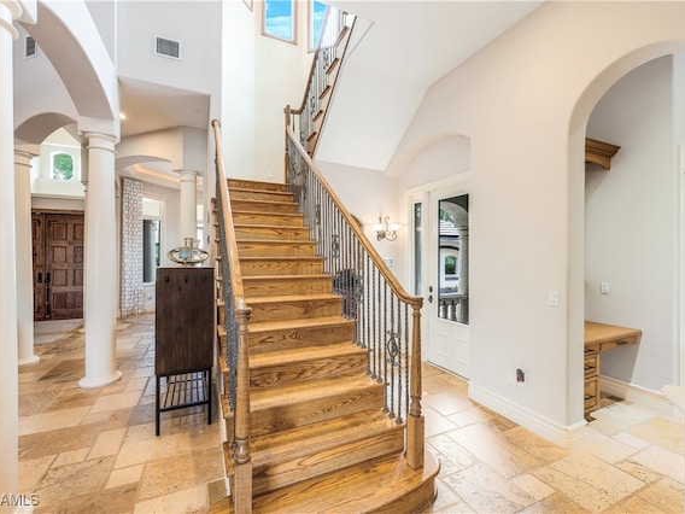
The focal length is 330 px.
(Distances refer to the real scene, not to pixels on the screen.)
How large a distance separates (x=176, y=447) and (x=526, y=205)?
353 centimetres

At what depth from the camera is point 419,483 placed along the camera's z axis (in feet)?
6.46

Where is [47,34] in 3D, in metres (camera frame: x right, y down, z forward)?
(-2.25, -1.70, 2.52)

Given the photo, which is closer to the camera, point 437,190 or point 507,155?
point 507,155

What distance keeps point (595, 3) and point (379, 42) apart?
1.79 m

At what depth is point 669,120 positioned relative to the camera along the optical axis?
3117mm

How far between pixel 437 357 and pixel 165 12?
590cm

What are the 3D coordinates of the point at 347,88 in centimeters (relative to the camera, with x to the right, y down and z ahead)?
(6, -201, 397)

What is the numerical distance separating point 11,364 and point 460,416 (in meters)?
3.26

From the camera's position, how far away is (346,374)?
2.57 meters

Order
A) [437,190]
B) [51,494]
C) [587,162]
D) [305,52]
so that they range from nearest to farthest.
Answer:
1. [51,494]
2. [587,162]
3. [437,190]
4. [305,52]

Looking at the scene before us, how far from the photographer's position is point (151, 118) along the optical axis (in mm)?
5251

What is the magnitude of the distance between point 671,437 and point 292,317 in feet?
10.7

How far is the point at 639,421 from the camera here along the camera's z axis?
9.76 feet

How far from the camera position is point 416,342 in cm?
214

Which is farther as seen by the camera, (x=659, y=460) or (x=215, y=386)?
(x=215, y=386)

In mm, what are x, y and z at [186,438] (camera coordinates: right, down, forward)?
(-1296, 1506, 2745)

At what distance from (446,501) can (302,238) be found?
2.77 metres

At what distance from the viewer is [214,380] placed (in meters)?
4.07

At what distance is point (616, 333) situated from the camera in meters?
3.19

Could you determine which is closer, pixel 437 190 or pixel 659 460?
pixel 659 460

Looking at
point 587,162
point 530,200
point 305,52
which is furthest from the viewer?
point 305,52

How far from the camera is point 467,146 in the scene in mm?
4002
